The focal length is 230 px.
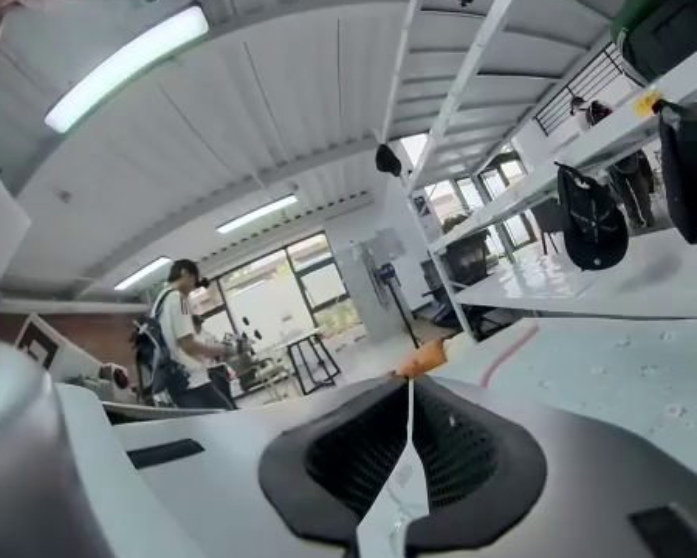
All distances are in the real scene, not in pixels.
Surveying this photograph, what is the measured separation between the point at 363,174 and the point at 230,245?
9.956 feet

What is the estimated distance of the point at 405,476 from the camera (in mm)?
278

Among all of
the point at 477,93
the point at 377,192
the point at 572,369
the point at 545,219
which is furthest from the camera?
the point at 377,192

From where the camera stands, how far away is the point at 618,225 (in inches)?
10.63

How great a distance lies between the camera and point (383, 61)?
169.8cm

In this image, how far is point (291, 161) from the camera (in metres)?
2.934

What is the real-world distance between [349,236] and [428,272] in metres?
1.720

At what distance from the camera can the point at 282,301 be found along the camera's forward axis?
485.5 cm

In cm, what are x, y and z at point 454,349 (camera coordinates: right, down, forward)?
(64.5, 45.6, 133.3)

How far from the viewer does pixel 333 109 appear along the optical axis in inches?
87.70

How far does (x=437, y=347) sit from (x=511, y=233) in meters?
4.495

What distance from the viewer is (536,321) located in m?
0.484

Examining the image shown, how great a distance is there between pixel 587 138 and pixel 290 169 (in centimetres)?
316.1

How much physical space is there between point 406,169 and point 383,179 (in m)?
1.299

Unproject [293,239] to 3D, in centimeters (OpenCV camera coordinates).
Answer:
(-113.2, -79.0, 480.7)

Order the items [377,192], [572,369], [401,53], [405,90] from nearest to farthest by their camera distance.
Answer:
[572,369] < [401,53] < [405,90] < [377,192]

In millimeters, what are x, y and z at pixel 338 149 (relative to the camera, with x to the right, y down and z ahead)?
(-195, -1723, 2921)

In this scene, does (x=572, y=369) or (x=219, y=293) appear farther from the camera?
(x=219, y=293)

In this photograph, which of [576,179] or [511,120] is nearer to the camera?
[576,179]

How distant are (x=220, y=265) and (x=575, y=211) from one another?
18.318 ft

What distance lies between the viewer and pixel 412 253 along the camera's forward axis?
4478 mm

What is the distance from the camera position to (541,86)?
1.947 feet

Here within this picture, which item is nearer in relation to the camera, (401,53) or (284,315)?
(401,53)
